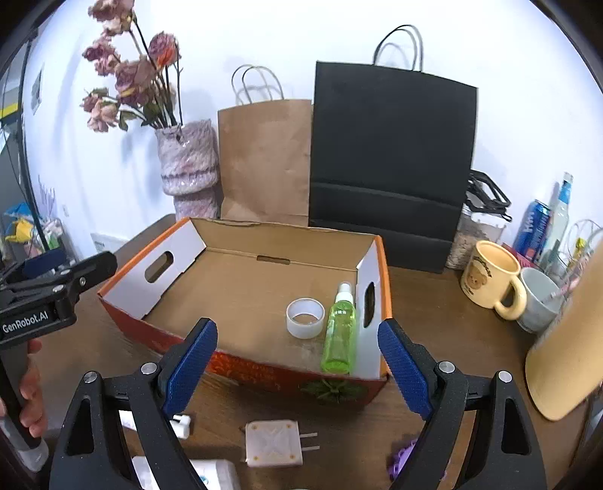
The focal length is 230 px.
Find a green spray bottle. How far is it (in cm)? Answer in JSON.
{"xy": [339, 332], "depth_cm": 22.9}
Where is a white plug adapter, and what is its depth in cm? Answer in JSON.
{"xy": [273, 444], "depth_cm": 13.2}
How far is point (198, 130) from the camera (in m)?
0.371
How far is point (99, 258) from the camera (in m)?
0.112
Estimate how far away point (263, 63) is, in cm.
34.1
